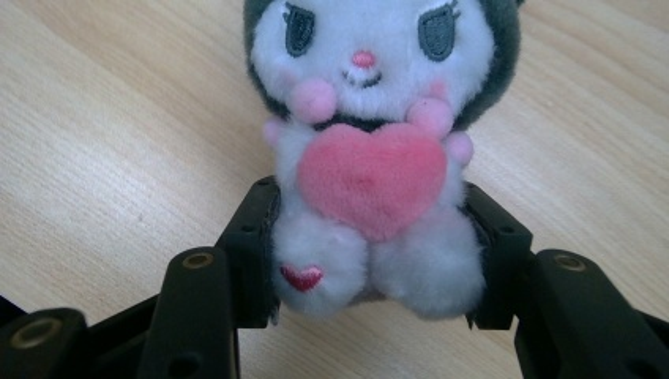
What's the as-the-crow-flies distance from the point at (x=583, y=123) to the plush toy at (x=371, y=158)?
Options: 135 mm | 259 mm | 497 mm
135 mm
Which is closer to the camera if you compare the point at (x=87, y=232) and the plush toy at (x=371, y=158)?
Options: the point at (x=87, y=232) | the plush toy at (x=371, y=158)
the plush toy at (x=371, y=158)
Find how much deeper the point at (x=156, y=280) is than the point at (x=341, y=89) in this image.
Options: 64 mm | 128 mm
64 mm
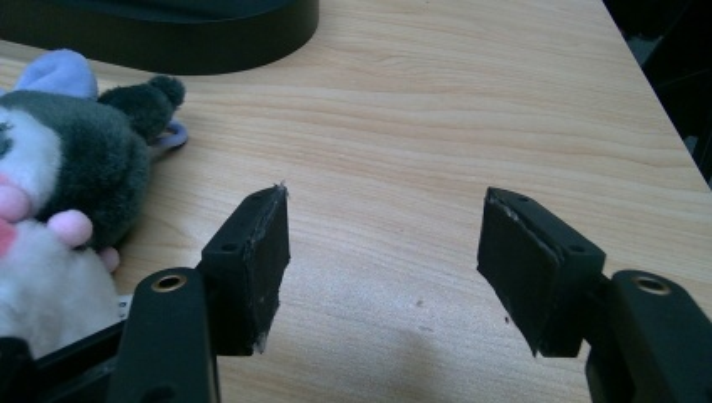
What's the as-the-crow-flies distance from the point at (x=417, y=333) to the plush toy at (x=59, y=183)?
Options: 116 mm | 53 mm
116 mm
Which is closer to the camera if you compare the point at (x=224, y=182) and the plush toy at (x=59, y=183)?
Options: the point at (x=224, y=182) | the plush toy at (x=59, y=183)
the plush toy at (x=59, y=183)
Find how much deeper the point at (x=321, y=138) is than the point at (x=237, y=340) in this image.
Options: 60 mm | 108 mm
108 mm
